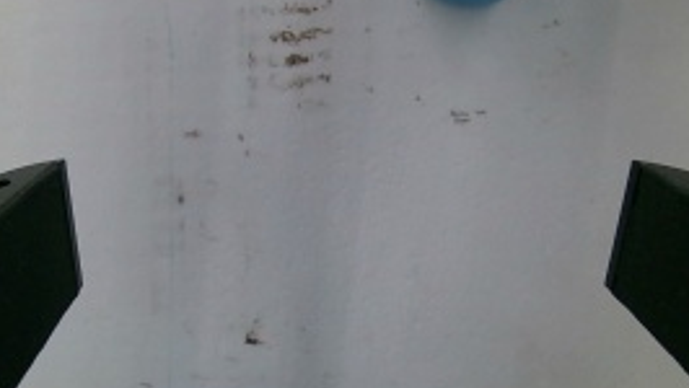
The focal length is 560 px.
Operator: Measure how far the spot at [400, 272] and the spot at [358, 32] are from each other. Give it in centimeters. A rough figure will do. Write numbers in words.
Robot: Eleven centimetres.
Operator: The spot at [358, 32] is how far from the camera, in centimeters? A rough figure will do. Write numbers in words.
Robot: Twenty-six centimetres.
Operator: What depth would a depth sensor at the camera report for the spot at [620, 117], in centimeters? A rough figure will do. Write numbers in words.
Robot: Twenty-seven centimetres.
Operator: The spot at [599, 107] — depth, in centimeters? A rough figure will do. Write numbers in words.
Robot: Twenty-seven centimetres.
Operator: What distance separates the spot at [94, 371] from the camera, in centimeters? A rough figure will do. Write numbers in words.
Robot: Twenty-seven centimetres.
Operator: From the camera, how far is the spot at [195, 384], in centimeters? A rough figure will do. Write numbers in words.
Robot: Twenty-seven centimetres.
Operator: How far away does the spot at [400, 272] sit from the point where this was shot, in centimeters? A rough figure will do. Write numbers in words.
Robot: Twenty-seven centimetres.
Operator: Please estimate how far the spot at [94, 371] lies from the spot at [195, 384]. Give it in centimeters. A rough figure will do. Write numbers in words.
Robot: Five centimetres.
